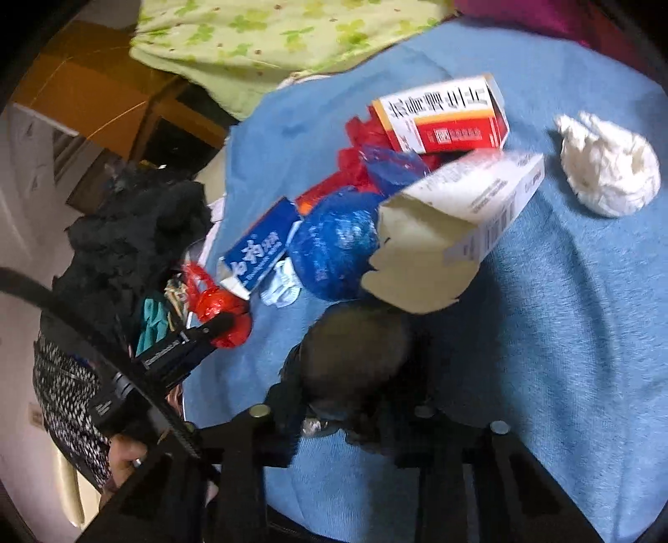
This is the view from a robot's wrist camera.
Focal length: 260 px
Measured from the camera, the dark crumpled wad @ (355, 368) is 9.4 centimeters away.
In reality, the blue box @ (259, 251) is 3.7 centimeters wide.
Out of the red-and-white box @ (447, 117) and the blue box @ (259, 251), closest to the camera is the red-and-white box.
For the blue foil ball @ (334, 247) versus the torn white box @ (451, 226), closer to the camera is the torn white box.
